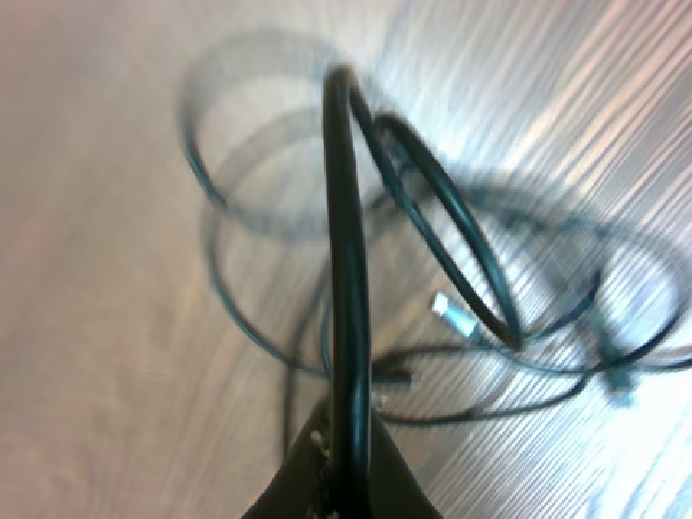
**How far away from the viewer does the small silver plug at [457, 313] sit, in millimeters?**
280 mm.

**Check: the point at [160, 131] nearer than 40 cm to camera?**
Yes.

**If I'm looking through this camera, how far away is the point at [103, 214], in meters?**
0.305 m.

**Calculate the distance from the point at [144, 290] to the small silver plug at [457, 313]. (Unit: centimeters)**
19.9 cm.

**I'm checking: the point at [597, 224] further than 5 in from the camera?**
Yes.

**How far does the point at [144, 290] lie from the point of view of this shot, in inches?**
12.0 in.

